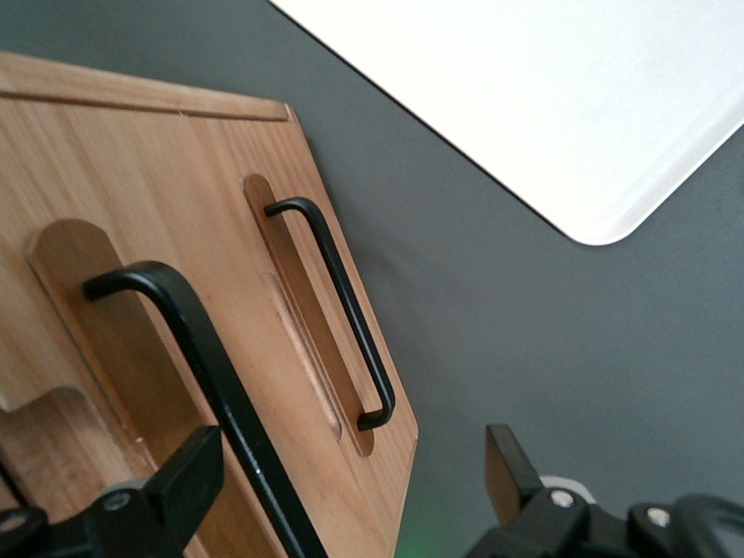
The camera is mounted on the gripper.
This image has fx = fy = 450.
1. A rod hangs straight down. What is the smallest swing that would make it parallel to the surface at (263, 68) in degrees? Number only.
90
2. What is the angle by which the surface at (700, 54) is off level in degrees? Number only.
1
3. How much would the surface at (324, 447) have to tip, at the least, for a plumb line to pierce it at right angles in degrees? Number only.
86
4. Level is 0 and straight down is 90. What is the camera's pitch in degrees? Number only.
67
